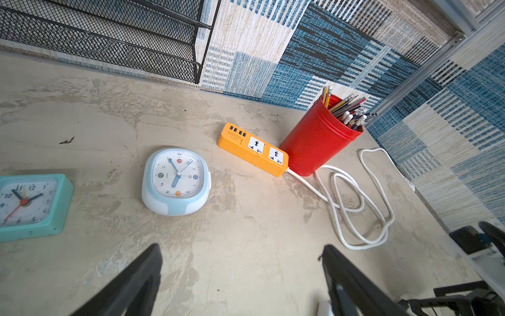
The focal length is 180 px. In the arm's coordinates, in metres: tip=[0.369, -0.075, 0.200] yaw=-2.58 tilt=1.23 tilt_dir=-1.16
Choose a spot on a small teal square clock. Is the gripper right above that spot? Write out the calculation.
Small teal square clock: at (35, 196)
Going straight down, the gripper lands at: (191, 293)
Gap right in the picture ≈ -0.185 m
Gap up in the picture ≈ 0.070 m
Picture right, in the arm's axes = (cos(yaw), sin(yaw)) = (cos(-2.58), sin(-2.58)) = (-0.846, -0.533)
Picture up, in the arm's axes = (-sin(yaw), cos(yaw)) = (0.533, -0.846)
Move = gap right × picture right + gap up × picture up = -0.185 × (-0.846, -0.533) + 0.070 × (0.533, -0.846) = (0.194, 0.039) m
Target = tip + move = (0.369, -0.075) + (0.194, 0.039) = (0.563, -0.036) m
Distance to move = √(0.194² + 0.039²) = 0.198 m
Lined up (within 0.02 m)? 0.198 ≥ 0.02, so no
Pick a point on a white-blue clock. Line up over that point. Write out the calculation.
White-blue clock: at (176, 182)
Going straight down, the gripper lands at: (191, 293)
Gap right in the picture ≈ -0.049 m
Gap up in the picture ≈ 0.119 m
Picture right, in the arm's axes = (cos(yaw), sin(yaw)) = (cos(-2.58), sin(-2.58)) = (-0.846, -0.533)
Picture up, in the arm's axes = (-sin(yaw), cos(yaw)) = (0.533, -0.846)
Move = gap right × picture right + gap up × picture up = -0.049 × (-0.846, -0.533) + 0.119 × (0.533, -0.846) = (0.105, -0.075) m
Target = tip + move = (0.369, -0.075) + (0.105, -0.075) = (0.474, -0.150) m
Distance to move = √(0.105² + (-0.075)²) = 0.129 m
Lined up before moving (within 0.02 m)? 0.129 ≥ 0.02, so no
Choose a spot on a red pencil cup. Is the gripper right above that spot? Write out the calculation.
Red pencil cup: at (319, 136)
Going straight down, the gripper lands at: (191, 293)
Gap right in the picture ≈ 0.193 m
Gap up in the picture ≈ 0.233 m
Picture right, in the arm's axes = (cos(yaw), sin(yaw)) = (cos(-2.58), sin(-2.58)) = (-0.846, -0.533)
Picture up, in the arm's axes = (-sin(yaw), cos(yaw)) = (0.533, -0.846)
Move = gap right × picture right + gap up × picture up = 0.193 × (-0.846, -0.533) + 0.233 × (0.533, -0.846) = (-0.039, -0.300) m
Target = tip + move = (0.369, -0.075) + (-0.039, -0.300) = (0.330, -0.375) m
Distance to move = √((-0.039)² + (-0.300)²) = 0.303 m
Lined up (within 0.02 m)? 0.303 ≥ 0.02, so no
